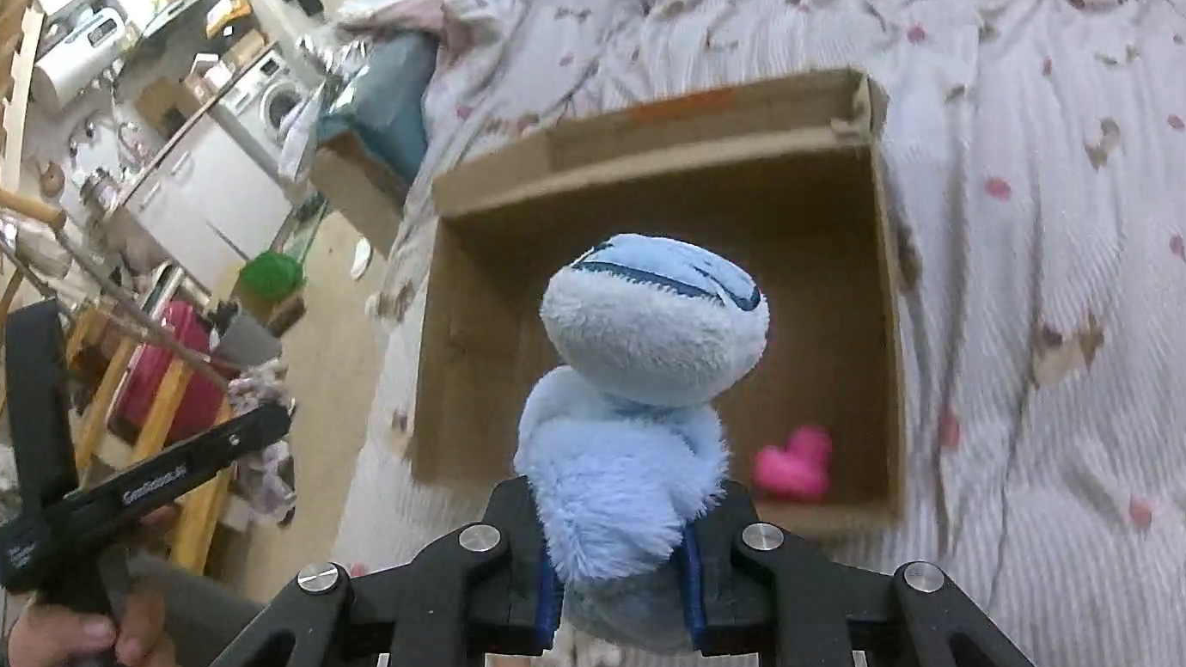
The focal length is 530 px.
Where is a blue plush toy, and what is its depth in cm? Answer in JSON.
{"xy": [657, 324], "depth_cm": 9.1}
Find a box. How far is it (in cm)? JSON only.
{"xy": [766, 173], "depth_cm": 27.2}
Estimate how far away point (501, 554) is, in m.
0.076
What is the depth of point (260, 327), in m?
1.667
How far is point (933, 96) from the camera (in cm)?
41.4
